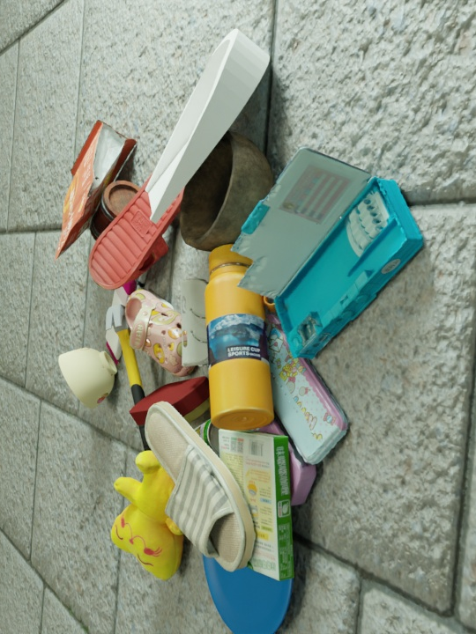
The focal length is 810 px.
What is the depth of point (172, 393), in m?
1.20
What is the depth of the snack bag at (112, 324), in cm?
147.5
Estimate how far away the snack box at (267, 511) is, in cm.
99.8
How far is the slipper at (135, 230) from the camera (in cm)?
134.1
